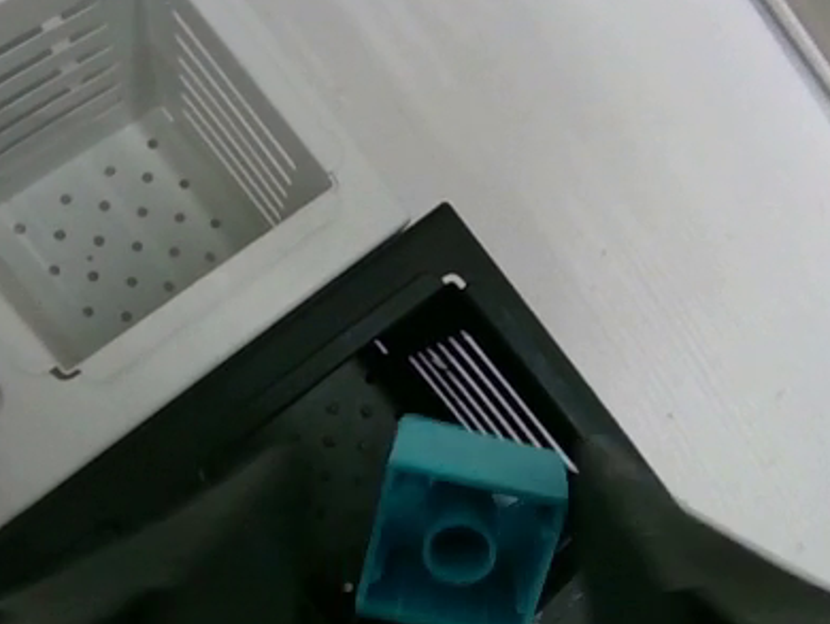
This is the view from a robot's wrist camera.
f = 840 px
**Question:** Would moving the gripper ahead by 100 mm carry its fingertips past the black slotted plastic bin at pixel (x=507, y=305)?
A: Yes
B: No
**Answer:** A

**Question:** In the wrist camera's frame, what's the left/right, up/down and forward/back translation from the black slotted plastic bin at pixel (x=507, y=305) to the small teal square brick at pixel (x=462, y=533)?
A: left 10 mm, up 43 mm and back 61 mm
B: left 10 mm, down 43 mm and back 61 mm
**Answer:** B

